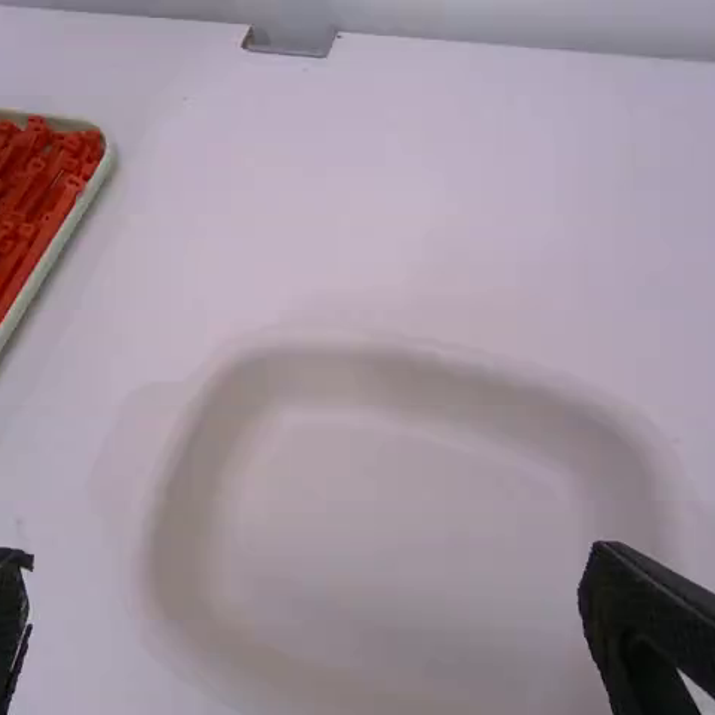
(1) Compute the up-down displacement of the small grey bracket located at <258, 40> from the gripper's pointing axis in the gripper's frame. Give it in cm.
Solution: Up: 10.0 cm
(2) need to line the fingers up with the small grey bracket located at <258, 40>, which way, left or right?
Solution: Left
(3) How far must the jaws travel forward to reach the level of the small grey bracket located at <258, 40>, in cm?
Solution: Roughly 41.5 cm
